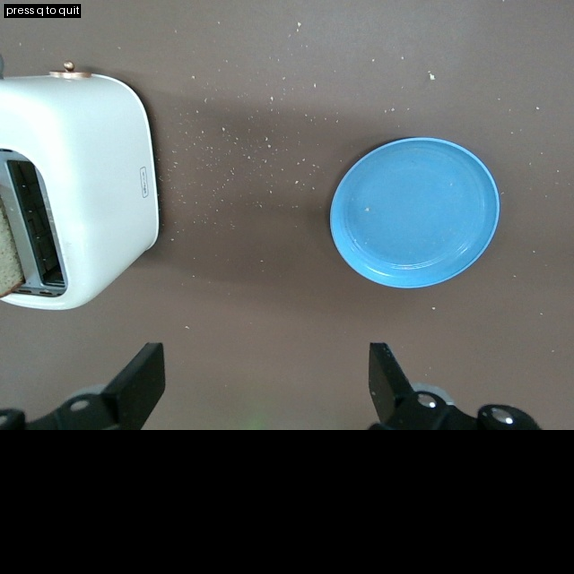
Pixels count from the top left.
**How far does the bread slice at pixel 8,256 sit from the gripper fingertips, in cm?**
about 30.7 centimeters

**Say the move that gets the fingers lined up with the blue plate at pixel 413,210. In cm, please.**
16.5 centimeters right, then 4.8 centimeters up

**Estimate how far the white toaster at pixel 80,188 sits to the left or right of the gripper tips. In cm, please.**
17.8 centimeters left

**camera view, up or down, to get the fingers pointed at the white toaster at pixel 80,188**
up

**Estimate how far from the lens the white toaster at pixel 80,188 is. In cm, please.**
about 30.9 centimeters

